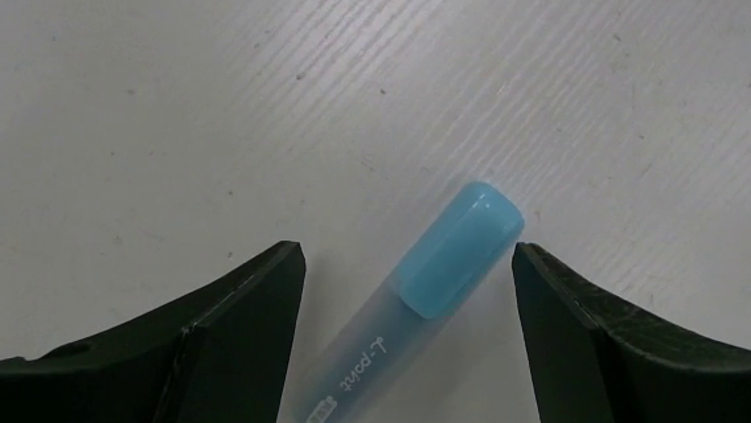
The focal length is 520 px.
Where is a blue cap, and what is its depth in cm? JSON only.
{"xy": [480, 225], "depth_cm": 16.3}
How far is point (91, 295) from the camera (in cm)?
17.4
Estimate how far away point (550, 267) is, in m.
0.119
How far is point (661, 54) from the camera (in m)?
0.172
